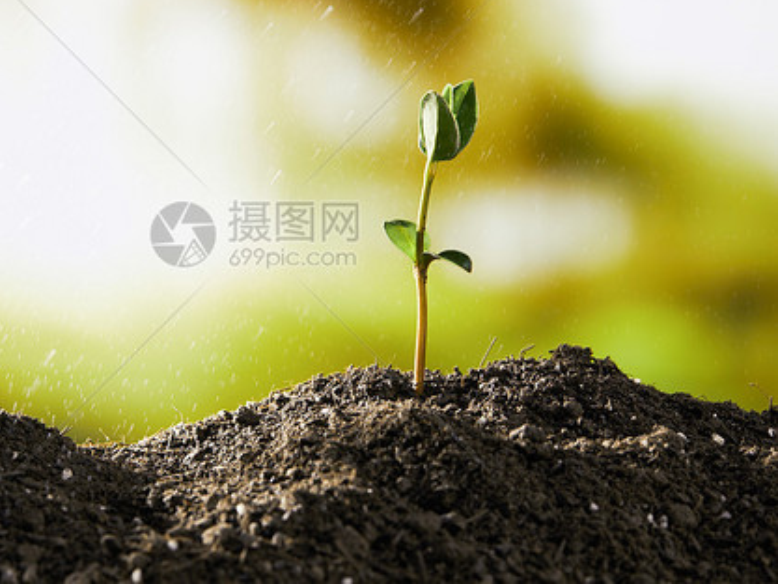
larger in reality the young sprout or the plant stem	the young sprout
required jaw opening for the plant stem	4 millimeters
